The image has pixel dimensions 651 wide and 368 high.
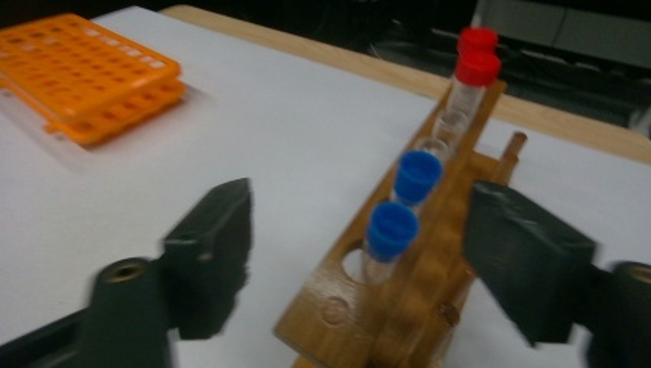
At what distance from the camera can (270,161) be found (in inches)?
12.34

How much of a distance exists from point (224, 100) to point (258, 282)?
0.24 meters

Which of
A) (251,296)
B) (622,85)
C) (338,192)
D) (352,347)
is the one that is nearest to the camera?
(352,347)

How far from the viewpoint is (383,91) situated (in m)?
0.40

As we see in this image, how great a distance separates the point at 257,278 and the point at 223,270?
0.543ft

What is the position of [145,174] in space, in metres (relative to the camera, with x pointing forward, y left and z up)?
(0.302, 0.163, 0.009)

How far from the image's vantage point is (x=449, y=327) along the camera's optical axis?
13.3 cm

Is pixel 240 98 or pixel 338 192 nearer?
pixel 338 192

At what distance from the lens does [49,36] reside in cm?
40.0

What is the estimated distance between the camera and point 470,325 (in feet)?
0.68

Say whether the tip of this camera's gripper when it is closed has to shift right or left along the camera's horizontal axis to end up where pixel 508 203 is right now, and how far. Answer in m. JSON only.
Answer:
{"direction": "right", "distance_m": 0.035}

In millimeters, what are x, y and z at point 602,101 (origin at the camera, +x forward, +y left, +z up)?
(1531, -1284, 377)

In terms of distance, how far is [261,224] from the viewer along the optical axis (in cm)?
26.2

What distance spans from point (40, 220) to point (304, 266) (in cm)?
21.6

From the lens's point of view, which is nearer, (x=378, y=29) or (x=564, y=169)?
(x=564, y=169)

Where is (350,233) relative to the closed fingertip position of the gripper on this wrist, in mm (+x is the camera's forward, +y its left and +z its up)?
(39, -3, -16)

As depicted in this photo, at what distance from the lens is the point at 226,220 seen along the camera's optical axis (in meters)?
0.07

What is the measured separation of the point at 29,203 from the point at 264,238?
0.20 m

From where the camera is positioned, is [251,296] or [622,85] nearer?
[251,296]

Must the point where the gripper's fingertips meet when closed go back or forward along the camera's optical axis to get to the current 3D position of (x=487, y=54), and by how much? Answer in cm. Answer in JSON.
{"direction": "forward", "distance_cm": 6.5}

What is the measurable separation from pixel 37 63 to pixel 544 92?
186.1 centimetres

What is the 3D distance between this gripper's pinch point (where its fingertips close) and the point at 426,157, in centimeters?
3.7

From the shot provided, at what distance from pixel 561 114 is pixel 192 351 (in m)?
0.46

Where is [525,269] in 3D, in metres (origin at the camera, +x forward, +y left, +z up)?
(0.071, -0.043, -0.018)

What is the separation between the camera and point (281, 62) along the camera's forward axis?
0.46m

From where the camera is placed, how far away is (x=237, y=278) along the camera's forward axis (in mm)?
82

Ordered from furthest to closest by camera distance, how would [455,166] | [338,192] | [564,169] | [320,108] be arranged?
[320,108], [564,169], [338,192], [455,166]
